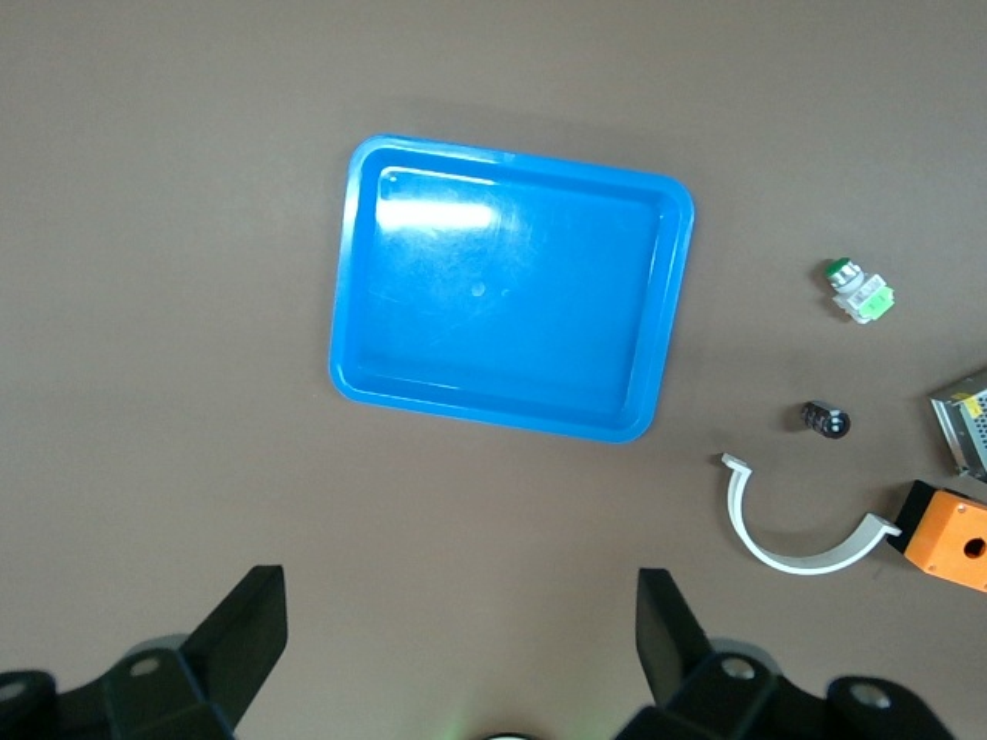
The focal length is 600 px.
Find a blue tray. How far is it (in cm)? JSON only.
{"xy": [509, 284], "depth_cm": 61.1}
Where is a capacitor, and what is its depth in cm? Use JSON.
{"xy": [821, 417], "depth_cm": 58.3}
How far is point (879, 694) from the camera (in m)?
0.095
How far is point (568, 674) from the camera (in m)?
0.693
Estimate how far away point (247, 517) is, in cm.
67.5
